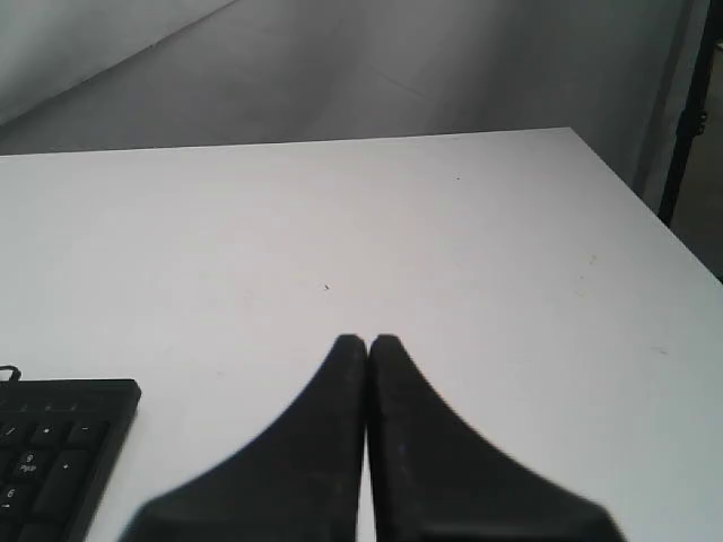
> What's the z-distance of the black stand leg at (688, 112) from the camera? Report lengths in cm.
Approximately 81.7 centimetres
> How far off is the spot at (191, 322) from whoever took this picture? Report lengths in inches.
Approximately 15.1 inches
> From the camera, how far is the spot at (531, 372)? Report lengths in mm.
Approximately 335 millimetres
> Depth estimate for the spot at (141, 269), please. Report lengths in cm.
Approximately 44.1 centimetres
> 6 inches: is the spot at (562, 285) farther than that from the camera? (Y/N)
Y
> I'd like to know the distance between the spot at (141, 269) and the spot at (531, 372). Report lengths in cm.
Approximately 30.0 centimetres
